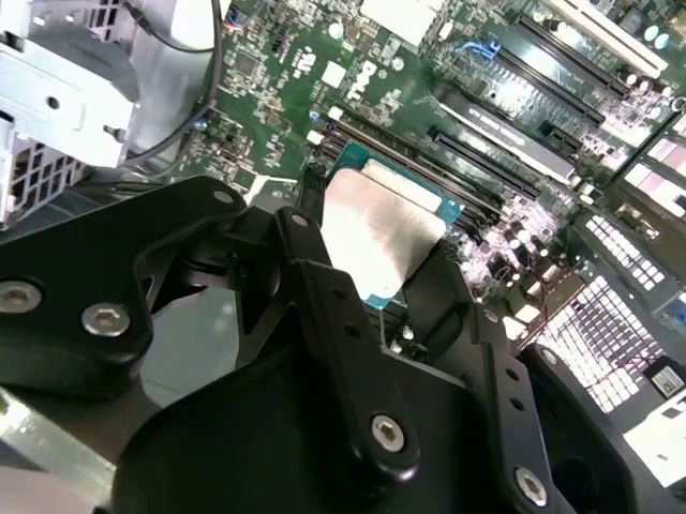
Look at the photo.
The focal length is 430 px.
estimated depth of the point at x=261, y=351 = 3.7 inches.
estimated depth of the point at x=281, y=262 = 3.8 inches.
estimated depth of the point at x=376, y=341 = 3.1 inches.
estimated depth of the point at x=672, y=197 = 10.2 inches.
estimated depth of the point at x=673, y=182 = 10.3 inches.
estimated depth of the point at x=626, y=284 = 10.2 inches.
